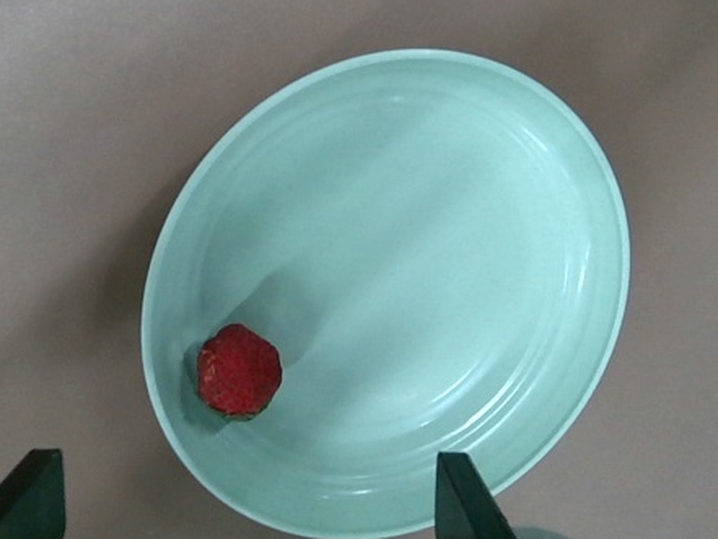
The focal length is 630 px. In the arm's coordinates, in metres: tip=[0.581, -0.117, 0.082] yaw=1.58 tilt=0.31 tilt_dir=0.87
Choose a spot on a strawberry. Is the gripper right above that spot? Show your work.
Strawberry: at (238, 365)
Going straight down, the gripper lands at: (218, 346)
Offset right in the image ≈ 0.006 m
Offset up in the image ≈ -0.006 m
Image right, in the arm's axes = (cos(yaw), sin(yaw)) = (cos(1.58), sin(1.58)) = (-0.009, 1.000)
Image up, in the arm's axes = (-sin(yaw), cos(yaw)) = (-1.000, -0.009)
Move = offset right · image right + offset up · image up = 0.006 · (-0.009, 1.000) + (-0.006) · (-1.000, -0.009) = (0.006, 0.006) m
New position = tip + move = (0.581, -0.117) + (0.006, 0.006) = (0.587, -0.111) m
Length of the move = √(0.006² + 0.006²) = 0.008 m
Lined up (within 0.02 m)? 0.008 < 0.02, so yes
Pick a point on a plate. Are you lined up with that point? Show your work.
Plate: at (411, 219)
Going straight down, the gripper lands at: (218, 346)
Offset right in the image ≈ 0.081 m
Offset up in the image ≈ 0.036 m
Image right, in the arm's axes = (cos(yaw), sin(yaw)) = (cos(1.58), sin(1.58)) = (-0.009, 1.000)
Image up, in the arm's axes = (-sin(yaw), cos(yaw)) = (-1.000, -0.009)
Move = offset right · image right + offset up · image up = 0.081 · (-0.009, 1.000) + 0.036 · (-1.000, -0.009) = (-0.037, 0.081) m
New position = tip + move = (0.581, -0.117) + (-0.037, 0.081) = (0.544, -0.036) m
Length of the move = √((-0.037)² + 0.081²) = 0.089 m
Lined up (within 0.02 m)? 0.089 ≥ 0.02, so no
